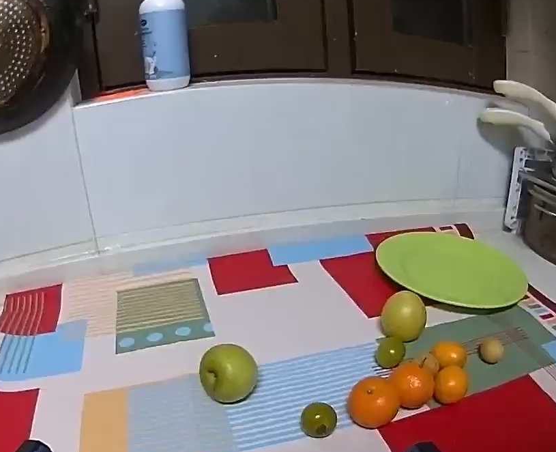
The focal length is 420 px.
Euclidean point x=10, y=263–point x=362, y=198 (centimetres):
53
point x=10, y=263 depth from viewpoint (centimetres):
50
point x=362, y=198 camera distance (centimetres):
65
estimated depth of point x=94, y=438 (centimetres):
28
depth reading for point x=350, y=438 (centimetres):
29
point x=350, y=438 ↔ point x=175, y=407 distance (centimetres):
15
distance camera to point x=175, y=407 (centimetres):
32
